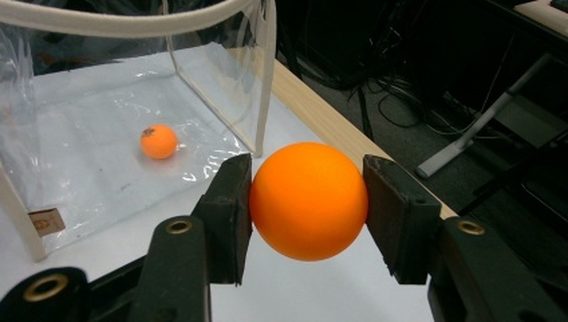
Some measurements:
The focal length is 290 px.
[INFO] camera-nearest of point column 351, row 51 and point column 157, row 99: Point column 157, row 99.
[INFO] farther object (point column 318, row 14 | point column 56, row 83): Point column 318, row 14.
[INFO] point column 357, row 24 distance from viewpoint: 1.46 metres.
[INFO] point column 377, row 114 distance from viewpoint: 1.62 metres.
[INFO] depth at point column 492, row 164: 1.55 metres.
